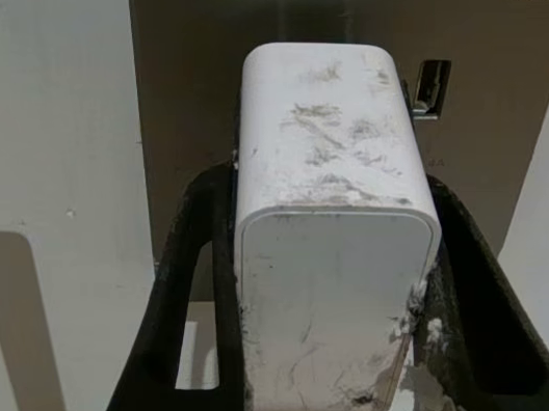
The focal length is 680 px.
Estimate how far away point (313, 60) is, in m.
0.12
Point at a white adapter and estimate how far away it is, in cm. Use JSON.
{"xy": [336, 240], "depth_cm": 9.8}
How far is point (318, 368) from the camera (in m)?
0.12
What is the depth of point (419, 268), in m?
0.10
